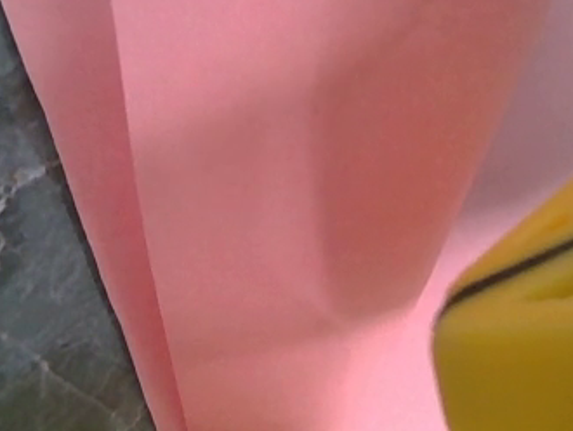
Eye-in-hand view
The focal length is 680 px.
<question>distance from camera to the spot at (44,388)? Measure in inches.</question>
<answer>about 3.0 in</answer>
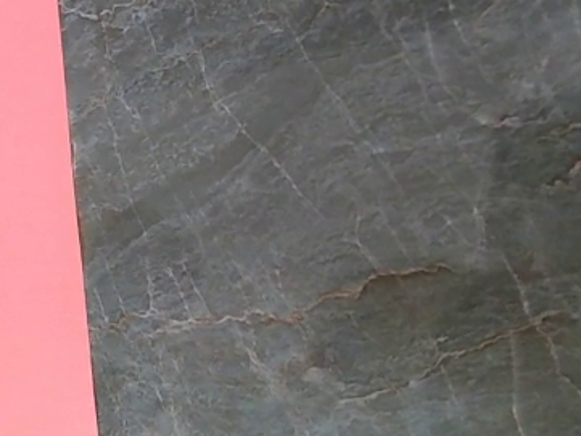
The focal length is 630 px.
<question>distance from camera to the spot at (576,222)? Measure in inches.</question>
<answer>about 4.1 in</answer>
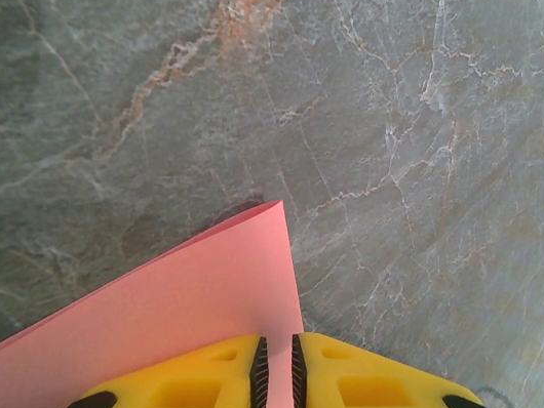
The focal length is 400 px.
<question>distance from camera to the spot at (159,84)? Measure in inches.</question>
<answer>about 2.5 in</answer>
